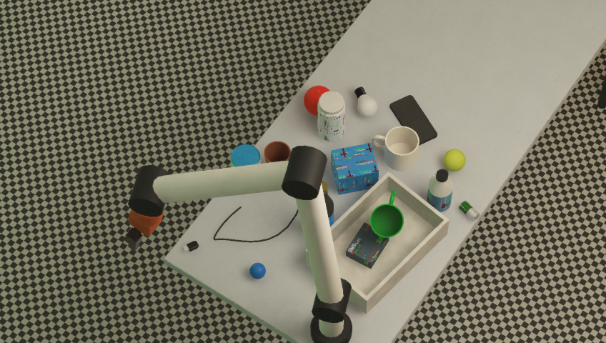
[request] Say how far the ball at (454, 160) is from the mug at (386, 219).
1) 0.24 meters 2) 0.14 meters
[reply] 1)
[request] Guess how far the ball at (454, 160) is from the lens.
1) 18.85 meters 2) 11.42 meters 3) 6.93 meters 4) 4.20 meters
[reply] 4)
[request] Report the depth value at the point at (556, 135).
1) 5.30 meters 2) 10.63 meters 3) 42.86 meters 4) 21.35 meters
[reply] 1)
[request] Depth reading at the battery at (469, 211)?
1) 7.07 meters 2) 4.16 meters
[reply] 2)
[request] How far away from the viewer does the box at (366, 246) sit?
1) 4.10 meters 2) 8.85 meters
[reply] 1)
